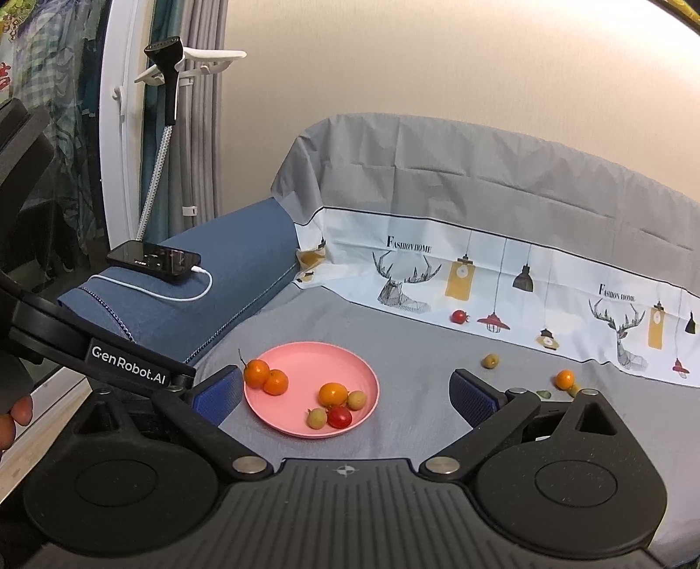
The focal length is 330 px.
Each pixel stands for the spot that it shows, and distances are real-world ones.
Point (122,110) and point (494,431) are 1.296 meters apart.
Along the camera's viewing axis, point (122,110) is 0.809 meters out.
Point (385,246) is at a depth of 0.845 meters.
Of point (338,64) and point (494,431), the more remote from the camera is point (338,64).
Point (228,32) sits 0.883 meters from the camera.
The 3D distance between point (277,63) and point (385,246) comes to 0.745 meters.
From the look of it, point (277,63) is 0.898 meters from the camera.
